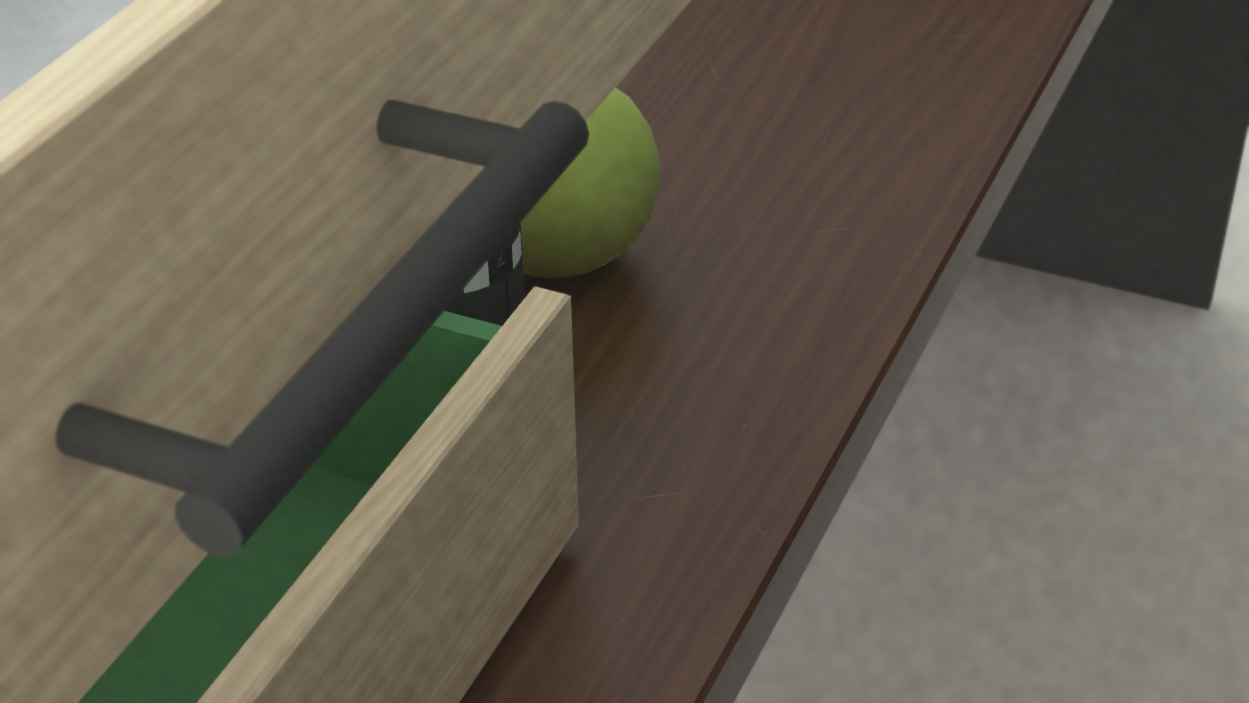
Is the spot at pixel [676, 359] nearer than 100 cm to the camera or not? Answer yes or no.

Yes.

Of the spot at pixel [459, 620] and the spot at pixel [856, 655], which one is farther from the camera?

The spot at pixel [856, 655].

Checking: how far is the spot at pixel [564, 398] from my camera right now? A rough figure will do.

60 cm.

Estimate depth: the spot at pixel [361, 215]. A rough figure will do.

36 cm.

